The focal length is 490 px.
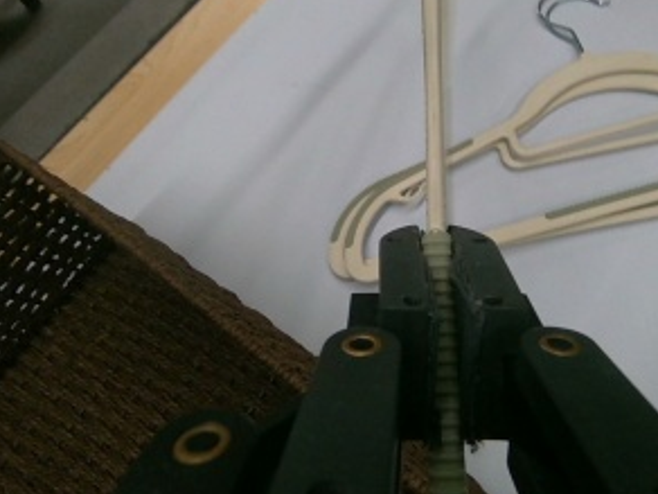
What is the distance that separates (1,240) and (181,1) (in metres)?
1.376

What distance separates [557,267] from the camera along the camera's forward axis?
29.9 cm

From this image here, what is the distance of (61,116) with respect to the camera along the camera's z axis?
143.3 cm

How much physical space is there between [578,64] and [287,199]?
243 millimetres

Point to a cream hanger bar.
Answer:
(431, 104)

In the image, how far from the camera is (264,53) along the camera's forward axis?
446mm

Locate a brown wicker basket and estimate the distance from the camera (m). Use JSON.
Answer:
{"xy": [75, 350], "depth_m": 0.371}

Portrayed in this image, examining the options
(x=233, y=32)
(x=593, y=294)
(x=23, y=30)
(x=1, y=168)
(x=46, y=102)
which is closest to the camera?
(x=593, y=294)

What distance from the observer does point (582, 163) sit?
32.0cm

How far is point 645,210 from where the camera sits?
292 millimetres

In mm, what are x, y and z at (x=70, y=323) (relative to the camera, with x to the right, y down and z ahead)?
(-188, 56, 382)

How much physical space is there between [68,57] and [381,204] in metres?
1.517

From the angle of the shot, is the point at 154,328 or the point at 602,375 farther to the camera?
the point at 154,328

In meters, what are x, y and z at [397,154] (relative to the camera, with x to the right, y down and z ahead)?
(0.053, -0.070, 0.366)

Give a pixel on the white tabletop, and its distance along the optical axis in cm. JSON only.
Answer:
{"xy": [278, 113], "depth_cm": 41.4}

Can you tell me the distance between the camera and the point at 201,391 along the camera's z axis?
331 millimetres

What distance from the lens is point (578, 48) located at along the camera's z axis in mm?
355

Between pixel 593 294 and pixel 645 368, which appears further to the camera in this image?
pixel 593 294

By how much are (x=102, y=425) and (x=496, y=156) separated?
32.5 cm

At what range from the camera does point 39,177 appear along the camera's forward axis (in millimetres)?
286
